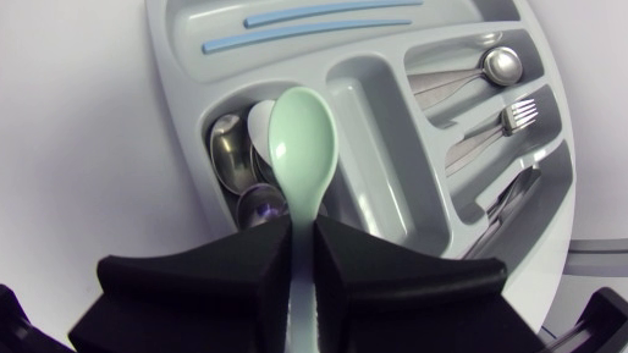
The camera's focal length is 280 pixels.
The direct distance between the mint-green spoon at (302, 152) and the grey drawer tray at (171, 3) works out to 12.0cm.
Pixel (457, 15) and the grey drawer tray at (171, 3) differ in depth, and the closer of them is the grey drawer tray at (171, 3).
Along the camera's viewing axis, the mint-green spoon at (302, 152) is 9.7cm out.
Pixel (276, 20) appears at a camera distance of 16.5cm.
